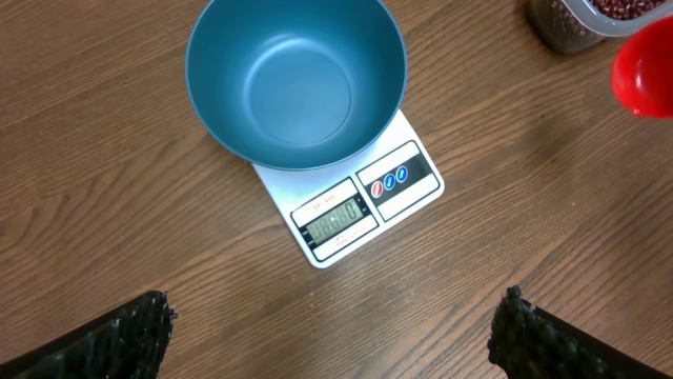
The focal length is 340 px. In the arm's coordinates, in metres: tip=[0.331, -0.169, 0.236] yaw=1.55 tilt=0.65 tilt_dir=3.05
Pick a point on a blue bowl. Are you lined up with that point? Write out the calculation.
Blue bowl: pixel (298, 61)
Where the gripper would land if lowered vertically: (323, 272)
Offset right in the picture ≈ -0.028 m
Offset up in the picture ≈ 0.198 m
Picture right, in the arm's axes = (cos(yaw), sin(yaw)) = (cos(1.55), sin(1.55)) = (0.021, 1.000)
Picture up, in the arm's axes = (-sin(yaw), cos(yaw)) = (-1.000, 0.021)
Move = offset right × picture right + offset up × picture up = -0.028 × (0.021, 1.000) + 0.198 × (-1.000, 0.021) = (-0.199, -0.024) m
Target = tip + move = (0.331, -0.169) + (-0.199, -0.024) = (0.132, -0.193) m
Length of the move = √((-0.199)² + (-0.024)²) = 0.200 m
Lined up (within 0.02 m)? 0.200 ≥ 0.02, so no
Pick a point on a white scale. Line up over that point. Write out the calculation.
White scale: pixel (342, 201)
Where the gripper would land if lowered vertically: (323, 272)
Offset right in the picture ≈ 0.017 m
Offset up in the picture ≈ 0.066 m
Picture right, in the arm's axes = (cos(yaw), sin(yaw)) = (cos(1.55), sin(1.55)) = (0.021, 1.000)
Picture up, in the arm's axes = (-sin(yaw), cos(yaw)) = (-1.000, 0.021)
Move = offset right × picture right + offset up × picture up = 0.017 × (0.021, 1.000) + 0.066 × (-1.000, 0.021) = (-0.066, 0.018) m
Target = tip + move = (0.331, -0.169) + (-0.066, 0.018) = (0.265, -0.151) m
Length of the move = √((-0.066)² + 0.018²) = 0.068 m
Lined up before moving (within 0.02 m)? 0.068 ≥ 0.02, so no
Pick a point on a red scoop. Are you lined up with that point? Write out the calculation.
Red scoop: pixel (644, 62)
Where the gripper would land if lowered vertically: (323, 272)
Offset right in the picture ≈ 0.218 m
Offset up in the picture ≈ 0.148 m
Picture right, in the arm's axes = (cos(yaw), sin(yaw)) = (cos(1.55), sin(1.55)) = (0.021, 1.000)
Picture up, in the arm's axes = (-sin(yaw), cos(yaw)) = (-1.000, 0.021)
Move = offset right × picture right + offset up × picture up = 0.218 × (0.021, 1.000) + 0.148 × (-1.000, 0.021) = (-0.143, 0.221) m
Target = tip + move = (0.331, -0.169) + (-0.143, 0.221) = (0.188, 0.052) m
Length of the move = √((-0.143)² + 0.221²) = 0.263 m
Lined up (within 0.02 m)? 0.263 ≥ 0.02, so no
